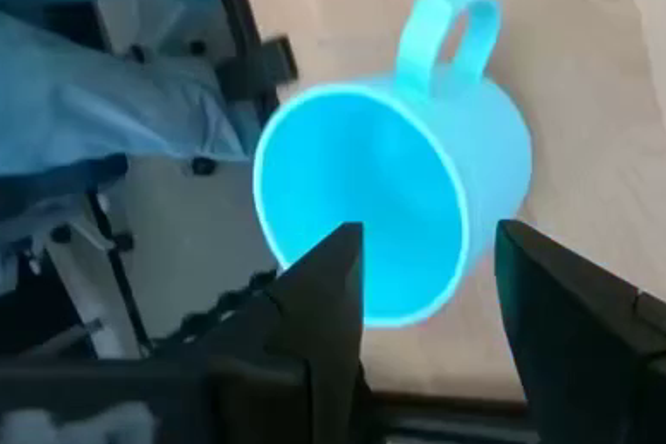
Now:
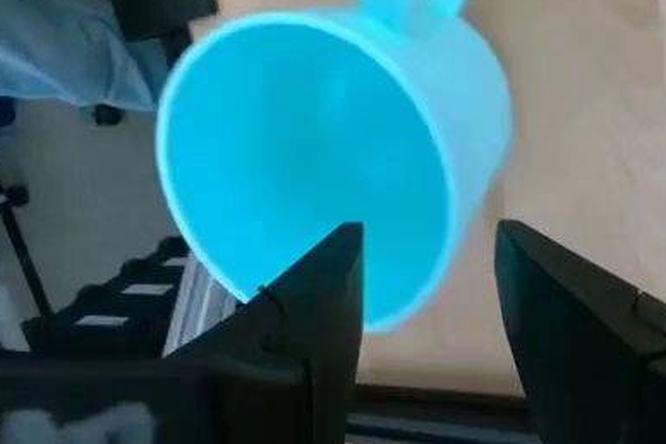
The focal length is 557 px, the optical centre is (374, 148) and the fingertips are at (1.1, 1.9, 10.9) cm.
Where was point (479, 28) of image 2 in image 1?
[502, 83]
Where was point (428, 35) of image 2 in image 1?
[452, 97]
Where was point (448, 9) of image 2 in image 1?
[475, 72]
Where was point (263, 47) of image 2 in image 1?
[328, 112]
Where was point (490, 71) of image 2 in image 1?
[510, 118]
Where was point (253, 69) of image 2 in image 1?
[322, 125]
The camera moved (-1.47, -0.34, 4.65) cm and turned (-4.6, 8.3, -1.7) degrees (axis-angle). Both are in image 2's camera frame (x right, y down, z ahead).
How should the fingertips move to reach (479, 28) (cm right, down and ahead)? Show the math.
Same point in image 1: (502, 83)
Lens distortion: small
Corrected for the turn = (502, 83) rotated by (4.6, -8.3, 1.7) degrees = (423, 42)
Disparity in x = 423 - 479 = -56 px
Pixels from centre = 423 - 374 = 49 px
Depth = (focal length * move right - pixels from centre * move ahead) / disparity = (557 * (-1.47) - 49 * 4.65) / (-56) = (-818.79 - 227.85) / (-56) = -1046.64 / (-56) = 18.7 cm
Right of the camera = (x - centre x) * depth / focal length = (479 - 374) * 18.7 / 557 = 3.5 cm
Down from the camera = (y - centre y) * depth / focal length = (28 - 148) * 18.7 / 557 = -4.0 cm
Offset = (right, down, depth) - fingertips = (3.5, -4.0, 18.7) - (1.1, 1.9, 10.9) = (2.4, -5.9, 7.8) cm
Between the fingers? no
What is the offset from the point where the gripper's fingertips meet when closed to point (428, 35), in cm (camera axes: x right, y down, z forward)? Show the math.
Same point in image 1: (452, 97)
Lens distortion: small
Corrected for the turn = (452, 97) rotated by (4.6, -8.3, 1.7) degrees = (373, 53)
Disparity in x = 373 - 428 = -55 px
Pixels from centre = 373 - 374 = -1 px
Depth = (focal length * move right - pixels from centre * move ahead) / disparity = (557 * (-1.47) - (-1) * 4.65) / (-55) = (-818.79 - (-4.65)) / (-55) = -814.14 / (-55) = 14.8 cm
Right of the camera = (x - centre x) * depth / focal length = (428 - 374) * 14.8 / 557 = 1.4 cm
Down from the camera = (y - centre y) * depth / focal length = (35 - 148) * 14.8 / 557 = -3.0 cm
Offset = (right, down, depth) - fingertips = (1.4, -3.0, 14.8) - (1.1, 1.9, 10.9) = (0.3, -4.9, 3.9) cm
Between the fingers? no
